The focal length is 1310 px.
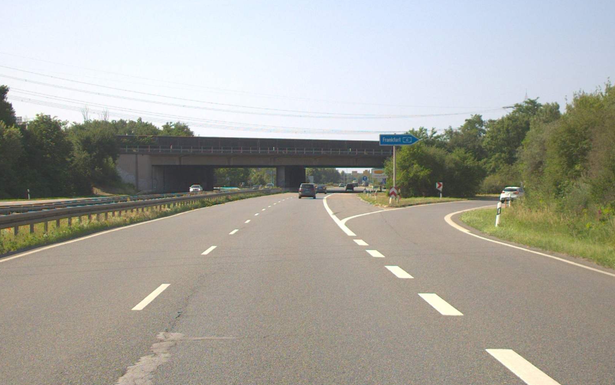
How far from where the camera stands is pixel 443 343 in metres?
12.8

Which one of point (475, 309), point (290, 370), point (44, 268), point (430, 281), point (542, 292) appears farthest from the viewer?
point (44, 268)

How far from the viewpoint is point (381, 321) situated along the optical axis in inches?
584

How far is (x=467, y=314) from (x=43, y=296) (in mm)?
5682

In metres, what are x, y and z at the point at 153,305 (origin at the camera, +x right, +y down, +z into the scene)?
(-1.91, 1.39, 16.26)

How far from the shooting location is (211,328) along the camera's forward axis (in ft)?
45.6

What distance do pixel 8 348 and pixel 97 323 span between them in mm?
2098

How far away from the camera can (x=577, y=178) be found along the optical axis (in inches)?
2137

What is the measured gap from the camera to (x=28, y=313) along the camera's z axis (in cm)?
1502

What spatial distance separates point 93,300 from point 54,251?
37.5 ft

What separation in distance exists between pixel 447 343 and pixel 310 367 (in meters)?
2.43

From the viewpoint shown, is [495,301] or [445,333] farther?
[495,301]

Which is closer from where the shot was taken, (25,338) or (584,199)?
(25,338)

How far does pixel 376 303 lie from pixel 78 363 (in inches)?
264

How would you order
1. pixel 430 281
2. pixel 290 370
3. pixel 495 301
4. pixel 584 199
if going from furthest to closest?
pixel 584 199
pixel 430 281
pixel 495 301
pixel 290 370

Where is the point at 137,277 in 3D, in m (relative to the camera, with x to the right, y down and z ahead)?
(-2.71, 1.34, 20.81)

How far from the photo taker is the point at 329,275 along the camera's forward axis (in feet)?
73.1

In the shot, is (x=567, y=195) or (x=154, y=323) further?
(x=567, y=195)

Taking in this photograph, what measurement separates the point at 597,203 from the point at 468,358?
36163 mm

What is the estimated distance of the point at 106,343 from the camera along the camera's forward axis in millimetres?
12409

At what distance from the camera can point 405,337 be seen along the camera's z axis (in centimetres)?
1334

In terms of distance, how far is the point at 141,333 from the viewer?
13182mm

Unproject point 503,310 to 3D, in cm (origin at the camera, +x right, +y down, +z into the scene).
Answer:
(246, 147, 1647)
